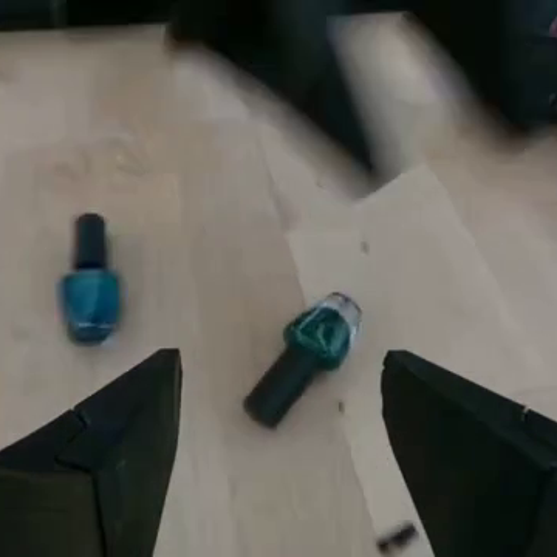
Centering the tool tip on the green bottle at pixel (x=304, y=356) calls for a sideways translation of 1.8 centimetres to the right.
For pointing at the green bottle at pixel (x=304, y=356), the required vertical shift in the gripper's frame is down.
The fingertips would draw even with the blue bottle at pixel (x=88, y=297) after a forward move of 9.3 centimetres.
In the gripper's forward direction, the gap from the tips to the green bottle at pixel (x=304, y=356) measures 7.6 centimetres.
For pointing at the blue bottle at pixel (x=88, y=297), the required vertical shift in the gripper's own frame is down.
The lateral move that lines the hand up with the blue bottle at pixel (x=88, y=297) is 6.9 centimetres to the left.
